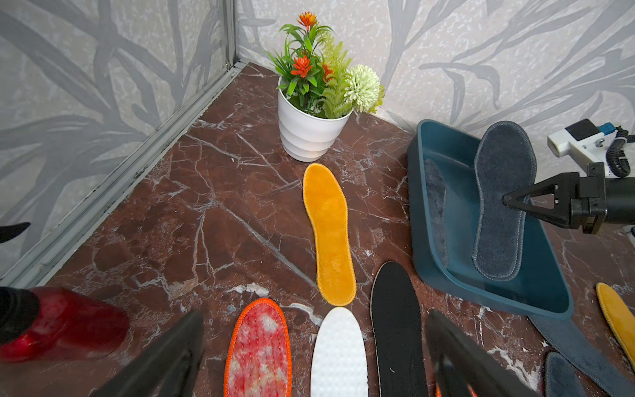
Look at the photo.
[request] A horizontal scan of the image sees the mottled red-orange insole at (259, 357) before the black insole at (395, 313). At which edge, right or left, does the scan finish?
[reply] Right
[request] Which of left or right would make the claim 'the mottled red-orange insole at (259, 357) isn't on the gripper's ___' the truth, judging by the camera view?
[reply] Right
